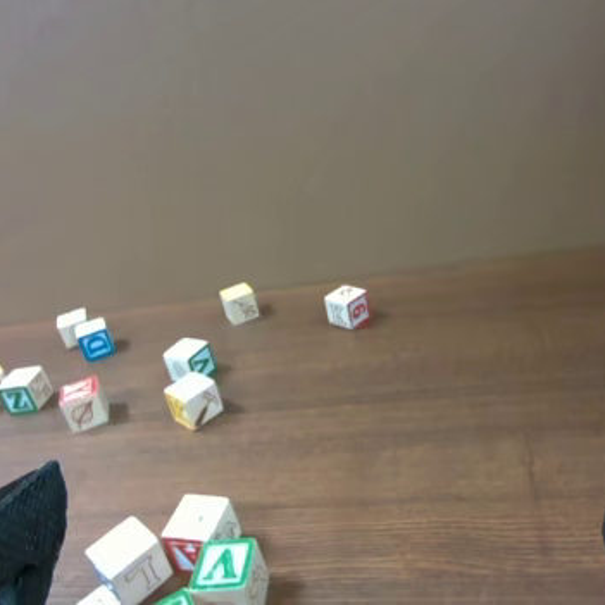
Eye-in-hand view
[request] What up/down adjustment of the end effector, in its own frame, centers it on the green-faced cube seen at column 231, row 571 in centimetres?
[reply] Down: 16.8 cm
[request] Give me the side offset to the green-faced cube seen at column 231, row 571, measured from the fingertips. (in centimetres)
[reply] Left: 5.2 cm
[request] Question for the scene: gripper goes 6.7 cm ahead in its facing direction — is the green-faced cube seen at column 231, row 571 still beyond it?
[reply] Yes
